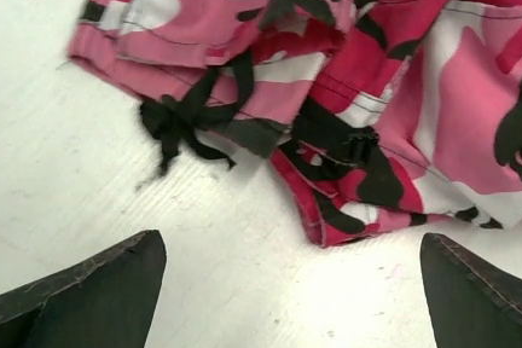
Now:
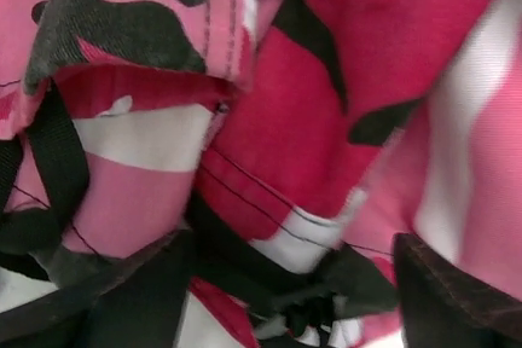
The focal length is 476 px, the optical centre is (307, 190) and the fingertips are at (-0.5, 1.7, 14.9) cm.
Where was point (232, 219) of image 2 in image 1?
[327, 104]
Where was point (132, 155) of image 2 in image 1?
[280, 78]
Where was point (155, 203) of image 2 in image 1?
[290, 96]
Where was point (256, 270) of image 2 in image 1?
[336, 128]
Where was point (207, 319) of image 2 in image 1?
[283, 206]
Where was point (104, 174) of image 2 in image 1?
[263, 87]
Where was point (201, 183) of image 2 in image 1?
[313, 90]
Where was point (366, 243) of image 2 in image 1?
[387, 145]
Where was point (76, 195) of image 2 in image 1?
[245, 97]
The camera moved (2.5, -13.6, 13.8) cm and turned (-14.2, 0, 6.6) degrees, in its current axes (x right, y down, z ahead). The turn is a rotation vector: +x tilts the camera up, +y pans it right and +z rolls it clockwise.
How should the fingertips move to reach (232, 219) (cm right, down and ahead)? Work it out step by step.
In image 1: (327, 104)
Lens distortion: small
With the camera's turn undone = (327, 104) rotated by (14.2, 0, -6.6) degrees = (311, -28)
Parallax in y = -28 - 219 = -247 px
Pixels from centre = -28 - 190 = -218 px
Depth = (focal length · move down - pixels from centre · move ahead) / parallax = (476 · (-13.6) - (-218) · 13.8) / (-247) = (-6473.6 - (-3008.4)) / (-247) = -3465.2 / (-247) = 14.0 cm
Right of the camera = (x - centre x) · depth / focal length = (232 - 307) · 14.0 / 476 = -2.2 cm
Down from the camera = (y - centre y) · depth / focal length = (219 - 190) · 14.0 / 476 = 0.9 cm
Offset = (right, down, depth) - fingertips = (-2.2, 0.9, 14.0) - (-0.5, 1.7, 14.9) = (-1.7, -0.8, -0.9) cm
Would closing now pinch that exact spot? maybe
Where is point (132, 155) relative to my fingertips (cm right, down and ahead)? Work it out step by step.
In image 1: (280, 78)
Lens distortion: small
With the camera's turn undone = (280, 78) rotated by (14.2, 0, -6.6) degrees = (256, -52)
Parallax in y = -52 - 155 = -207 px
Pixels from centre = -52 - 190 = -242 px
Depth = (focal length · move down - pixels from centre · move ahead) / parallax = (476 · (-13.6) - (-242) · 13.8) / (-207) = (-6473.6 - (-3339.6)) / (-207) = -3134 / (-207) = 15.1 cm
Right of the camera = (x - centre x) · depth / focal length = (132 - 307) · 15.1 / 476 = -5.6 cm
Down from the camera = (y - centre y) · depth / focal length = (155 - 190) · 15.1 / 476 = -1.1 cm
Offset = (right, down, depth) - fingertips = (-5.6, -1.1, 15.1) - (-0.5, 1.7, 14.9) = (-5.1, -2.8, 0.2) cm
Would closing now pinch that exact spot? no
